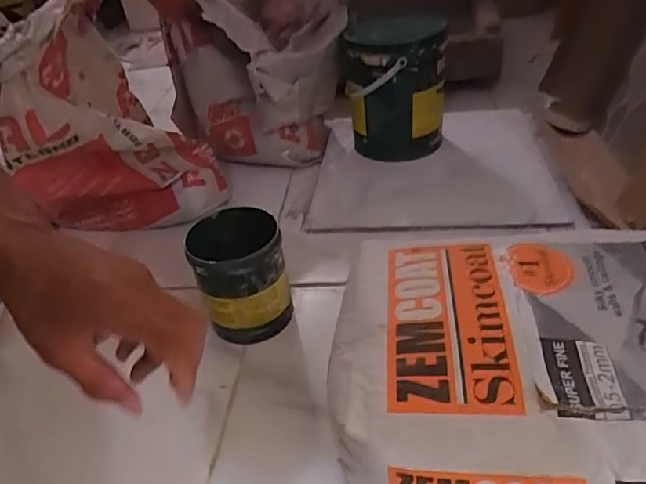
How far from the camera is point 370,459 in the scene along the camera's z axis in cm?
41.7

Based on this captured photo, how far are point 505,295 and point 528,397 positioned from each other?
4.08 inches

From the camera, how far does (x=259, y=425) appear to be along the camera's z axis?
54.8 centimetres

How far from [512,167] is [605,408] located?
589 mm

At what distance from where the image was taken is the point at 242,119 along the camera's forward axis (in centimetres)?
93.4

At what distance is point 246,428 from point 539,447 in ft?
0.953

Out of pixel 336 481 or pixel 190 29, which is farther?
pixel 190 29

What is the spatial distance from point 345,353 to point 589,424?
0.675ft

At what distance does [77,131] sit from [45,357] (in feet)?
1.415

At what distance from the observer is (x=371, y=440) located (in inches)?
15.91

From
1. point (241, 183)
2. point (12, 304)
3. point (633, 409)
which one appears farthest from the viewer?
point (241, 183)

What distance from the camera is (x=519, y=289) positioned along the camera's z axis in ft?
1.634

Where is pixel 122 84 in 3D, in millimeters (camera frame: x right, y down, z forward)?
(-342, -270, 896)

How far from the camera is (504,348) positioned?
17.09 inches

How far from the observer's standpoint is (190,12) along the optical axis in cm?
83.3

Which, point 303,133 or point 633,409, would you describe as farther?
point 303,133

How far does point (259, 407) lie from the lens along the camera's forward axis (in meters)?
0.563

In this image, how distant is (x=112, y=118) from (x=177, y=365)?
1.663 feet

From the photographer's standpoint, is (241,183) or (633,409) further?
(241,183)

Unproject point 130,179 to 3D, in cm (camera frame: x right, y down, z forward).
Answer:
(-29.5, -9.6, 80.4)

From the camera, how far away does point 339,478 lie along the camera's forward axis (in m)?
0.482

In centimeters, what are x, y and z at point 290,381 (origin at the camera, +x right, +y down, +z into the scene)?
(-3.6, 15.4, 57.8)

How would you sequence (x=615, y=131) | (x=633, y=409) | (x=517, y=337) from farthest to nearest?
1. (x=615, y=131)
2. (x=517, y=337)
3. (x=633, y=409)
